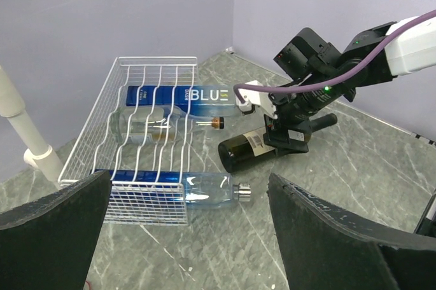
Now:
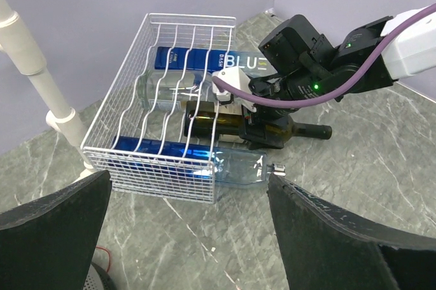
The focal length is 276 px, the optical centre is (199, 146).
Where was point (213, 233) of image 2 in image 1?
[189, 254]
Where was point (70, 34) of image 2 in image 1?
[45, 79]
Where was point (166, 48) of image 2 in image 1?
[136, 87]
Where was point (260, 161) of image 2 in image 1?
[227, 182]
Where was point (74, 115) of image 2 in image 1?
[51, 151]
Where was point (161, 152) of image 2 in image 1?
[135, 180]
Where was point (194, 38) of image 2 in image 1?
[161, 76]
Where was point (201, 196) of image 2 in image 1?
[175, 219]
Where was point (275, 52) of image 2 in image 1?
moved
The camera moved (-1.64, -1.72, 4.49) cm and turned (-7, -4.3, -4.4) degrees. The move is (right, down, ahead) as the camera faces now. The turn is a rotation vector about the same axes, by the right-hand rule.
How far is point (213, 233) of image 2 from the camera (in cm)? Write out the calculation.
Same point in image 1: (189, 254)
Lens distortion: small
Corrected for the turn = (189, 254) rotated by (7, 4.3, 4.4) degrees = (203, 216)
Disparity in y = 216 - 233 = -17 px
Pixels from centre = 216 - 146 = 70 px
Depth = (focal length × move down - pixels from centre × move ahead) / disparity = (276 × (-1.72) - 70 × 4.49) / (-17) = (-474.72 - 314.3) / (-17) = -789.02 / (-17) = 46.4 cm
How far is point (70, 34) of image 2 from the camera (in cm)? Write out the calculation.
Same point in image 1: (45, 79)
Lens distortion: small
Corrected for the turn = (45, 79) rotated by (7, 4.3, 4.4) degrees = (72, 34)
Disparity in x = 72 - 70 = 2 px, too small to triangulate
Depth by eye ≈ 54.4 cm
